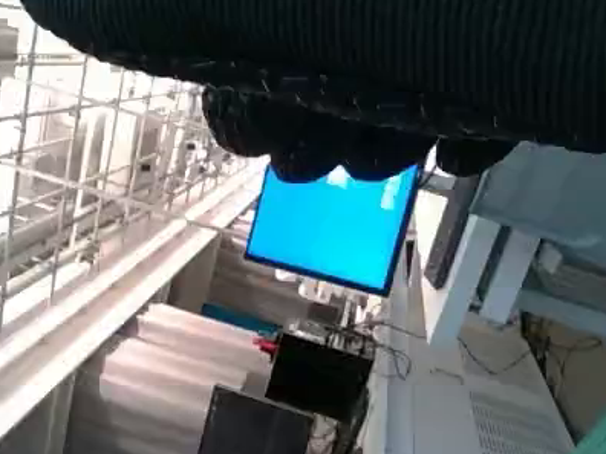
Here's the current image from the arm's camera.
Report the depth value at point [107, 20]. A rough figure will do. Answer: ~0.08 metres
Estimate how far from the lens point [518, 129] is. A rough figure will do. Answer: ~0.07 metres
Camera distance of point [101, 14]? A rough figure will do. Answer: ~0.08 metres
